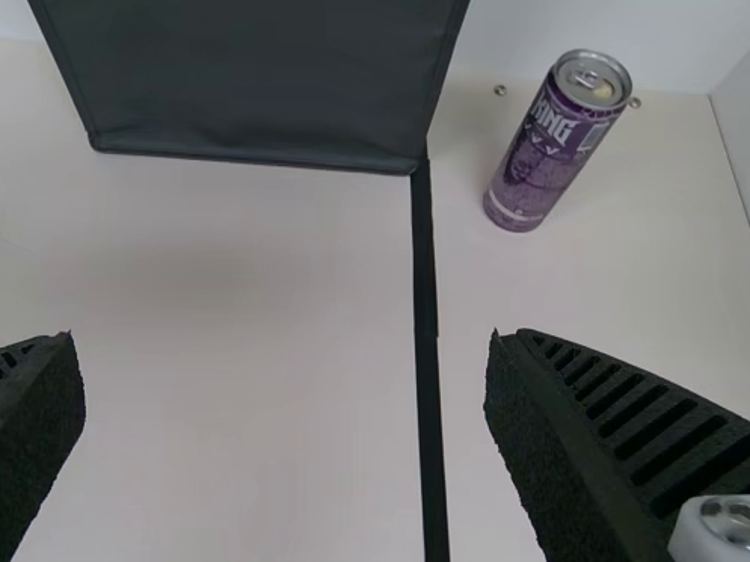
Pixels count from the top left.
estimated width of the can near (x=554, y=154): 5.4 cm
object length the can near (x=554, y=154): 15.4 cm
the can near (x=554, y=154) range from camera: 42.8 cm
